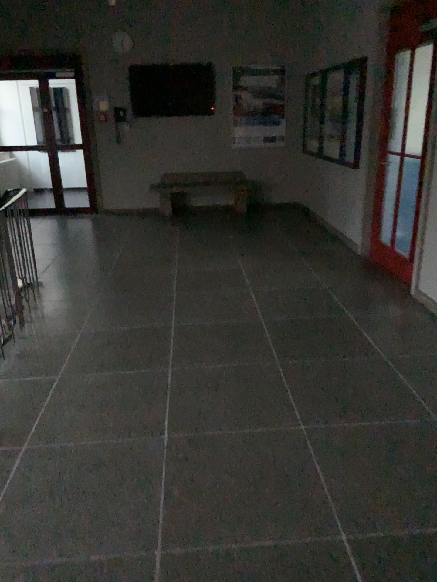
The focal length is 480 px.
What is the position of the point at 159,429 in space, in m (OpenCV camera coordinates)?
(-0.29, 0.74, 2.45)

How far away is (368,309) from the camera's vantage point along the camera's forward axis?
150 inches

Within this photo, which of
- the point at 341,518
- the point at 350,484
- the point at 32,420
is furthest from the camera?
the point at 32,420

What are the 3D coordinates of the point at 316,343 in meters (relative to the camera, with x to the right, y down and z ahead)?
(0.67, 0.40, 3.29)

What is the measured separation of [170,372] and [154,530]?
120 centimetres

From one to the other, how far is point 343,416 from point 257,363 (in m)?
0.70

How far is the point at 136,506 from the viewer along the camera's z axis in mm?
1971

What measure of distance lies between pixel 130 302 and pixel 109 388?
137 cm

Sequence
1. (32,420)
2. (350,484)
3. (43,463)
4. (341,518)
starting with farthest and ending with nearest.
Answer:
(32,420) > (43,463) > (350,484) > (341,518)

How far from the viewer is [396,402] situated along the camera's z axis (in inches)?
103

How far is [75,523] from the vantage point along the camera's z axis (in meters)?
1.90

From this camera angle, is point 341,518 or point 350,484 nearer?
point 341,518

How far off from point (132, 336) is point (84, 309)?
727 mm

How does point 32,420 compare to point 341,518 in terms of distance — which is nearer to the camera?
point 341,518

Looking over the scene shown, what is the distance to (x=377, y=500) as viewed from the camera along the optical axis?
1956 millimetres

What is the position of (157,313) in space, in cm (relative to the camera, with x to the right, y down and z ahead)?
(-48, 23, 387)

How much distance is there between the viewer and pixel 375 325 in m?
3.53

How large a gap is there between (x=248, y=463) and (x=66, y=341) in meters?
1.81

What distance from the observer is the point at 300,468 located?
84.4 inches

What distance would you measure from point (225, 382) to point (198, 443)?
1.90 feet

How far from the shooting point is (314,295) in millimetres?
4098

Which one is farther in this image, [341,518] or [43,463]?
[43,463]

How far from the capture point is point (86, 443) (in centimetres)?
237
